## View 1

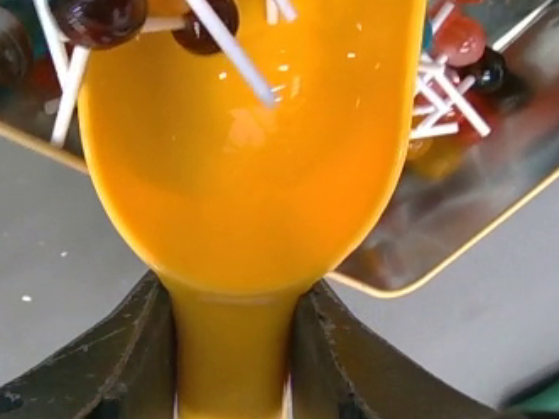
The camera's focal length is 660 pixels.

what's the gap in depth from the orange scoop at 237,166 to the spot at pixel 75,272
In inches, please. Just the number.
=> 4.3
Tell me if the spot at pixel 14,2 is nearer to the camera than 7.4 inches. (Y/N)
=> Y
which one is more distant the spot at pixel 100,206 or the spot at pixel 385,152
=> spot at pixel 100,206
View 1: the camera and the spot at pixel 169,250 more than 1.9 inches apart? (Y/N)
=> Y
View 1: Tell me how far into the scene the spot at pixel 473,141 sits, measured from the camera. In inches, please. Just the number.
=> 8.1
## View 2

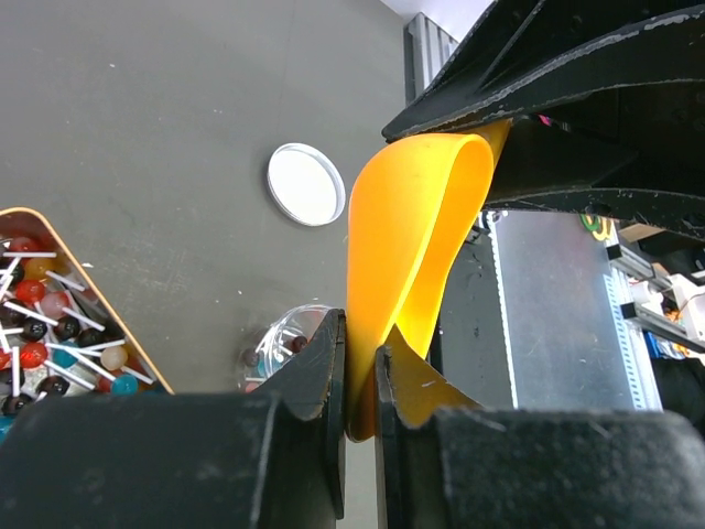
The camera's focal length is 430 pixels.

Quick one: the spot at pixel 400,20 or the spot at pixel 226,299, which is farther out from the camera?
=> spot at pixel 400,20
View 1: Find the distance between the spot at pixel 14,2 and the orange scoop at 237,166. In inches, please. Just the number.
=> 2.3
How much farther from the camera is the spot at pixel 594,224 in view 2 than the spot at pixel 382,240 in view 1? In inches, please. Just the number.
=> 26.0
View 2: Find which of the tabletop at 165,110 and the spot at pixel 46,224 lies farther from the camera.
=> tabletop at 165,110
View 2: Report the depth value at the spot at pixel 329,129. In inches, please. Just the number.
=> 18.7
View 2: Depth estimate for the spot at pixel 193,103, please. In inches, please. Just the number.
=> 14.7
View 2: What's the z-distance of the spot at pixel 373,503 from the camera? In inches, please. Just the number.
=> 14.0
